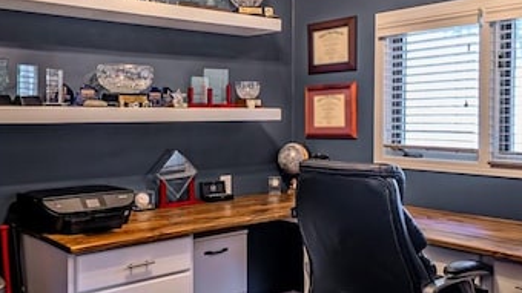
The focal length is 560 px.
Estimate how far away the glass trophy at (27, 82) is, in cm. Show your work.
Opposite edges: (25, 63), (30, 105)
True span: about 19.8 cm
Apparent span = sqrt((30 - 25)^2 + (105 - 63)^2) = 42 px
Distance from the camera = focal length * true span / apparent span = 560 * 19.8 / 42 = 264.0 cm
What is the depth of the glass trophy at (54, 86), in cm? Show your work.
Opposite edges: (54, 68), (54, 105)
True span: about 17.7 cm
Apparent span = 105 - 68 = 37 px
Distance from the camera = focal length * true span / apparent span = 560 * 17.7 / 37 = 267.9 cm
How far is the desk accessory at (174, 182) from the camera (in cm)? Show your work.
Opposite edges: (173, 149), (173, 206)
True span: about 32.9 cm
Apparent span = 206 - 149 = 57 px
Distance from the camera = focal length * true span / apparent span = 560 * 32.9 / 57 = 323.2 cm
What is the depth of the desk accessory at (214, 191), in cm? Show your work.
Opposite edges: (199, 195), (232, 192)
True span: about 20.0 cm
Apparent span = sqrt((232 - 199)^2 + (195 - 192)^2) = 33 px
Distance from the camera = focal length * true span / apparent span = 560 * 20.0 / 33 = 339.4 cm
